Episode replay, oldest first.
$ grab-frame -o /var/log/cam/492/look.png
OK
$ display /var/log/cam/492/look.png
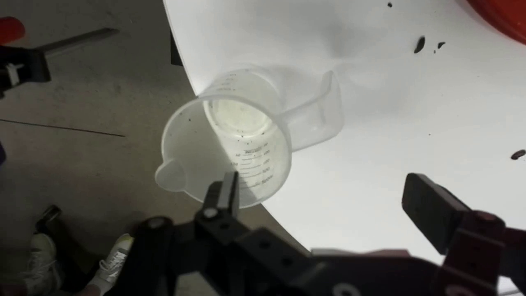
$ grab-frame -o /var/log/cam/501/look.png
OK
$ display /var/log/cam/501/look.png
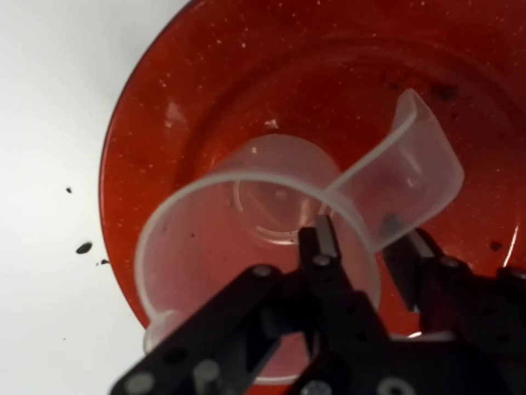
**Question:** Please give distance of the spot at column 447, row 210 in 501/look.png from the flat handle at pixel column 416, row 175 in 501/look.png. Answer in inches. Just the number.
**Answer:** 2.1

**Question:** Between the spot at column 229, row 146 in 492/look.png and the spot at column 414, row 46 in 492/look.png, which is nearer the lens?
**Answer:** spot at column 414, row 46 in 492/look.png

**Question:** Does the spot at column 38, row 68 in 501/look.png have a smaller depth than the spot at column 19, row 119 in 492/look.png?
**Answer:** Yes.

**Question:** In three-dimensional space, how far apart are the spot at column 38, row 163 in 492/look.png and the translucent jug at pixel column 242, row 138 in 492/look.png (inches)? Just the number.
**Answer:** 53.6

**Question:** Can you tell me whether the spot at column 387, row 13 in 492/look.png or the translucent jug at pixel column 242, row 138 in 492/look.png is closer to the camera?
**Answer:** spot at column 387, row 13 in 492/look.png

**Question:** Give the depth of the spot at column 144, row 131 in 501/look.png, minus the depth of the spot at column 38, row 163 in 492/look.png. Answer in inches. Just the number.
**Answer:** -42.7

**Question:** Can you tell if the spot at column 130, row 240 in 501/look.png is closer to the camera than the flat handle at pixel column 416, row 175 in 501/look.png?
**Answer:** No.

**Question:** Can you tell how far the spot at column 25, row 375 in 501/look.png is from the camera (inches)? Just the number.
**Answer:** 12.1

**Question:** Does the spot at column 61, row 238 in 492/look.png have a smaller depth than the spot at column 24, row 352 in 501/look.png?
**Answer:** No.

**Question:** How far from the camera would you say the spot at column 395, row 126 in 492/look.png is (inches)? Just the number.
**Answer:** 10.5

